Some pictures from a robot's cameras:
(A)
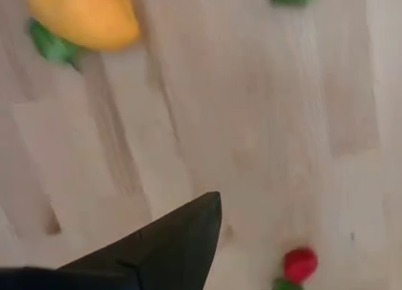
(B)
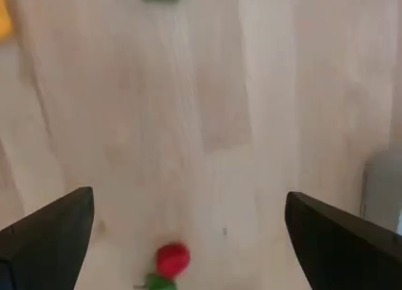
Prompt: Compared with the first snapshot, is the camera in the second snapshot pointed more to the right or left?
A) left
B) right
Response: B) right

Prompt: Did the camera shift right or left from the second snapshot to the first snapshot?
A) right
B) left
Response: B) left

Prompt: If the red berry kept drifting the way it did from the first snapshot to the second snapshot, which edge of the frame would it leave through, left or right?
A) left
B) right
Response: A) left

